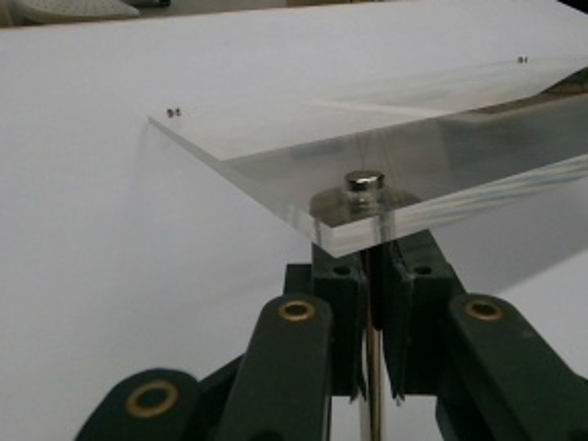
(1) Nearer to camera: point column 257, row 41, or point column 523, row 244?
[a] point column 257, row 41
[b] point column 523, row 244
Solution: [b] point column 523, row 244
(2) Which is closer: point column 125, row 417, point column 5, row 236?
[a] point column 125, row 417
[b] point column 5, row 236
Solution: [a] point column 125, row 417
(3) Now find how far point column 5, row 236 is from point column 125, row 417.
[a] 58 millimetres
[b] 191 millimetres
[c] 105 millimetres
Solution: [b] 191 millimetres
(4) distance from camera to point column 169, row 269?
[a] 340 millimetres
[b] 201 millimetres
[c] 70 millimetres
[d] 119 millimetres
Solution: [b] 201 millimetres
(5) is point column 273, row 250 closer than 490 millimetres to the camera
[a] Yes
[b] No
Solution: [a] Yes
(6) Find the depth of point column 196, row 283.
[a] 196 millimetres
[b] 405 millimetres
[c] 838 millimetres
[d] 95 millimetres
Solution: [a] 196 millimetres
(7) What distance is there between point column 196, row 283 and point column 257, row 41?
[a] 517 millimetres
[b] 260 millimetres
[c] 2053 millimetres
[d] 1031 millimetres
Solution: [b] 260 millimetres
